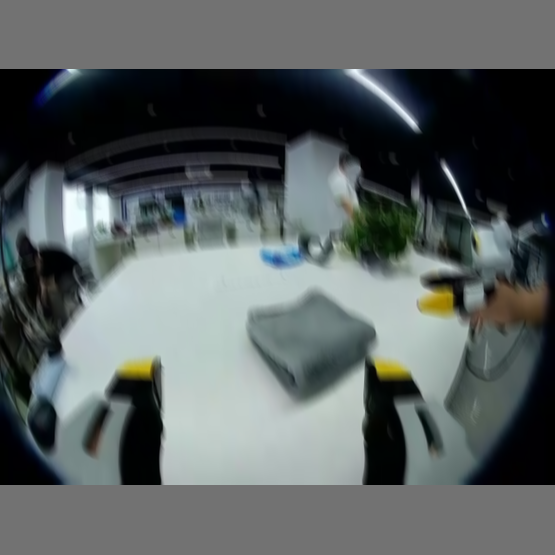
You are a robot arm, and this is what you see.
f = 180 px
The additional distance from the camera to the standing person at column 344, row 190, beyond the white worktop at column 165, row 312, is 1.02m.
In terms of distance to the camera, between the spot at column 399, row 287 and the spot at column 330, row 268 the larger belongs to the spot at column 330, row 268.
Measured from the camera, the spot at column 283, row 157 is 4.56m away.
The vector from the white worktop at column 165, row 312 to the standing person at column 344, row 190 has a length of 1.61m.
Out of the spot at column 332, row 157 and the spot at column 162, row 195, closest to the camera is the spot at column 332, row 157.
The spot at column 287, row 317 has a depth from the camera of 0.32m.
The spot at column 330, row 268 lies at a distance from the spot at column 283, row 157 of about 5.26m.
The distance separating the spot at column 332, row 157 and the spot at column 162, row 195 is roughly 5.38m.
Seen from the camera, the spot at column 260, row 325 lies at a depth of 0.31m.
